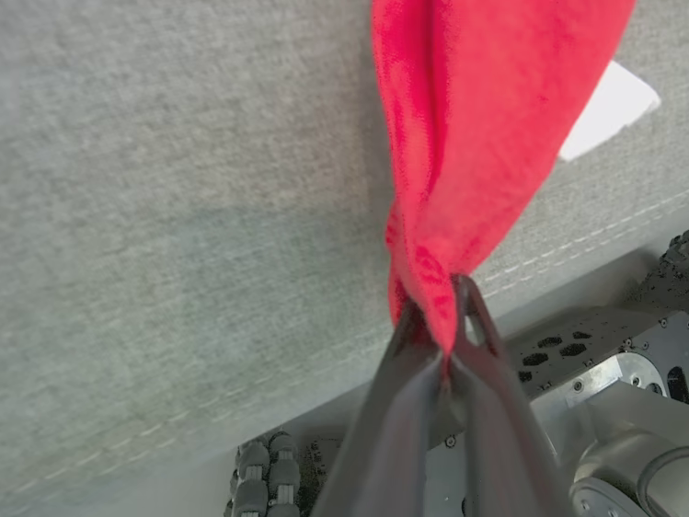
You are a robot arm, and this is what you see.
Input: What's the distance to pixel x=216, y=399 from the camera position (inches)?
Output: 4.4 in.
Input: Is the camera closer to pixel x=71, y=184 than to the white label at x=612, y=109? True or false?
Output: True.
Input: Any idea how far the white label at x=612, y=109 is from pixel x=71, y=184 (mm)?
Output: 129 mm.
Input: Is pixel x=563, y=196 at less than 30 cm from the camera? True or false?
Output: True.
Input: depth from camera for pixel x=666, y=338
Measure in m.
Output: 0.354 m.
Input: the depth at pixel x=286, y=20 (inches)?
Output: 3.6 in.
